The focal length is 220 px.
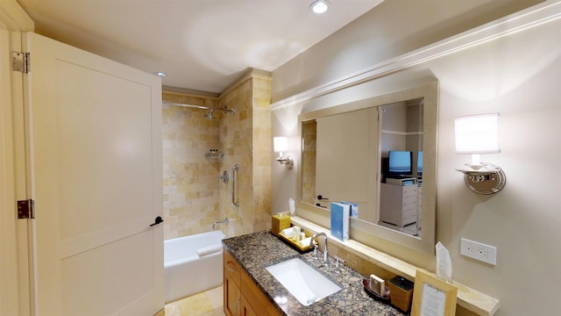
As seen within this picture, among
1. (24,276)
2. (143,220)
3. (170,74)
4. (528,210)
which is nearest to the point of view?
(528,210)

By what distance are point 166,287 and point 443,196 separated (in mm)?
2820

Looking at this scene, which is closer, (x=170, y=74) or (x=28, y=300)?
(x=28, y=300)

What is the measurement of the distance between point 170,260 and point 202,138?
6.20 feet

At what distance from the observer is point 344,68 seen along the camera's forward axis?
67.0 inches

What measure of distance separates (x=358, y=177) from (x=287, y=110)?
112cm

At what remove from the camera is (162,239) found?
225 centimetres

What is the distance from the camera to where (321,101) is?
193cm

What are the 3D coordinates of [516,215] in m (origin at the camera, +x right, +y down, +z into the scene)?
(1.01, 0.24, 0.93)

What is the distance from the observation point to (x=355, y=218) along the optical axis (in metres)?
1.65

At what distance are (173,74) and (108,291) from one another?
2377 millimetres

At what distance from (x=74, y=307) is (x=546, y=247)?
282cm

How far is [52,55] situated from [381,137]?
2.33 meters

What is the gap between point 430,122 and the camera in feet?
3.89

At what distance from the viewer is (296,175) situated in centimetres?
226

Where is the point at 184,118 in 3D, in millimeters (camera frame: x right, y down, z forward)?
(-1547, -643, 3521)

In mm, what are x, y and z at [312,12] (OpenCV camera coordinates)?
(226, -1025, 1544)

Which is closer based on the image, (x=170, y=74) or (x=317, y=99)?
(x=317, y=99)

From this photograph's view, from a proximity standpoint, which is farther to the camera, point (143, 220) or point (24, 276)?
point (143, 220)

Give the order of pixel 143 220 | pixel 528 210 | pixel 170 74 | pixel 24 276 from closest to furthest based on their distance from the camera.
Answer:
pixel 528 210 < pixel 24 276 < pixel 143 220 < pixel 170 74

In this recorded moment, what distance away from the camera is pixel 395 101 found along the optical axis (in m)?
1.36

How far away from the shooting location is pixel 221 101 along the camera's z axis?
3.65m

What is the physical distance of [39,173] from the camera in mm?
1451
